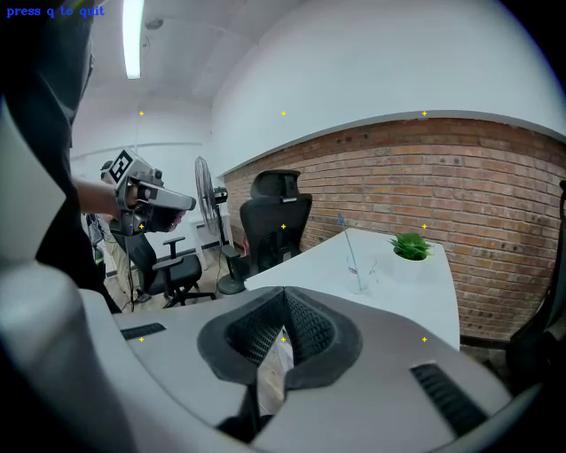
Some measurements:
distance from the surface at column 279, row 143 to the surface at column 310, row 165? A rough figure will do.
35 cm
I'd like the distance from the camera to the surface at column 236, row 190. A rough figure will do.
218 cm
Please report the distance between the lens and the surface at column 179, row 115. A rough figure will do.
181 cm
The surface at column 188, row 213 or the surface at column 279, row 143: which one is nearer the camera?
the surface at column 279, row 143
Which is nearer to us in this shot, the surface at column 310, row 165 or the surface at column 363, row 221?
the surface at column 363, row 221
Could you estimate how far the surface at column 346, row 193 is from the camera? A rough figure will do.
89 cm
